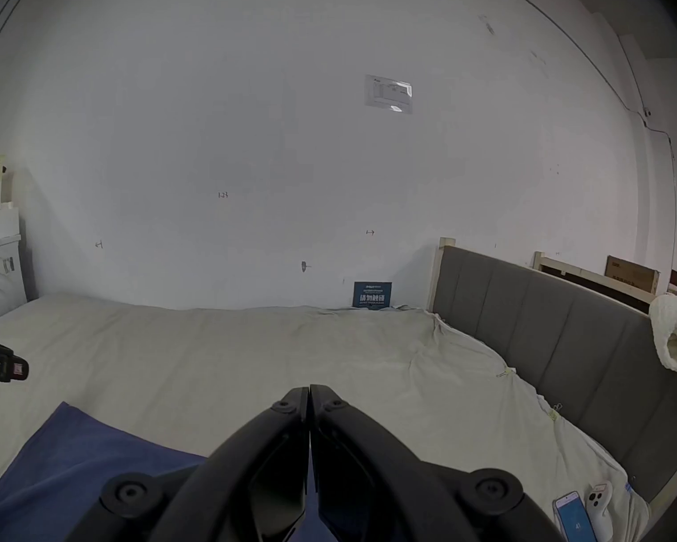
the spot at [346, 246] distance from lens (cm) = 105.8
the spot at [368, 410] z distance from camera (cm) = 47.9
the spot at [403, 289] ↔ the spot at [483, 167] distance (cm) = 77.1
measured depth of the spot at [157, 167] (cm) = 81.0
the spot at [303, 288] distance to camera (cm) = 105.9
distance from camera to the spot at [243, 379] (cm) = 53.7
